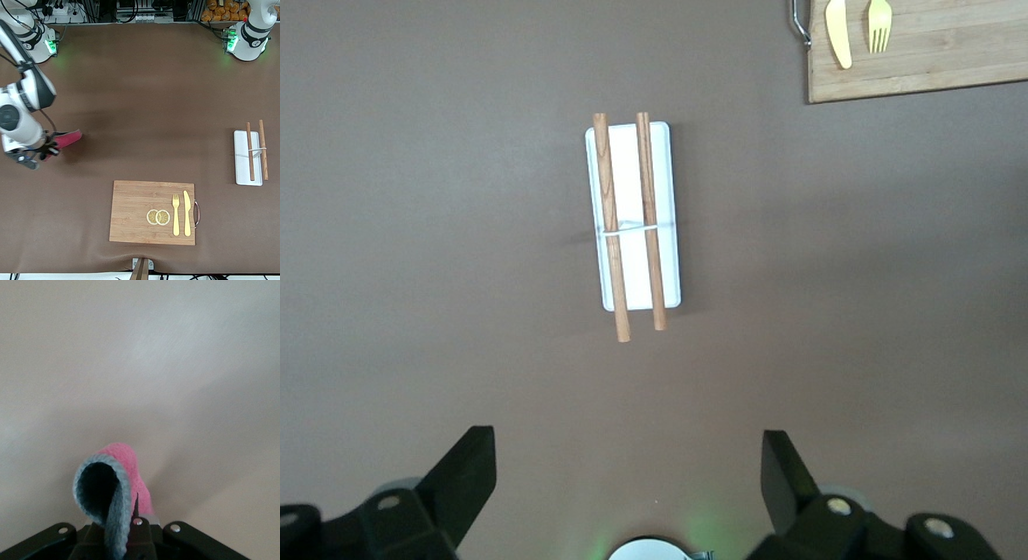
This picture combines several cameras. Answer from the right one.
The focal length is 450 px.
Operator: How far ahead of the fingertips is the white tray located at (633, 216), measured along the gripper's pointing direction (centimeters)?
Robot: 40.0
Operator: State the up/down offset of the white tray located at (633, 216) from the gripper's pointing line in the tool frame. (Unit: centimeters) Use signs: + is up.
Robot: 11.1
